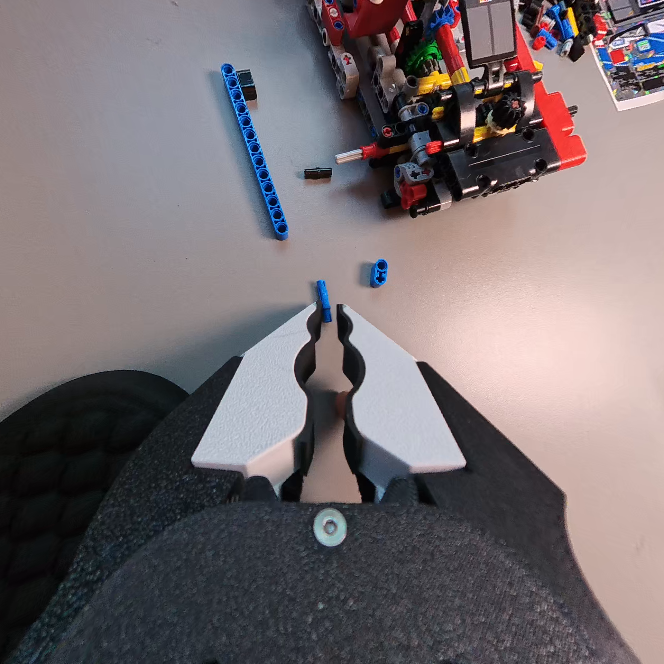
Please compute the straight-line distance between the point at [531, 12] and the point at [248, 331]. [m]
0.30 metres.
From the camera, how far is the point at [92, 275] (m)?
0.14 metres.
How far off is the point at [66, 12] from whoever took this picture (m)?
0.15 metres.
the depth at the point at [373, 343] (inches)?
4 inches.
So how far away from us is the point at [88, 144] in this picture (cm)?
15 centimetres.
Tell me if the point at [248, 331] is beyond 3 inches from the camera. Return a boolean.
True
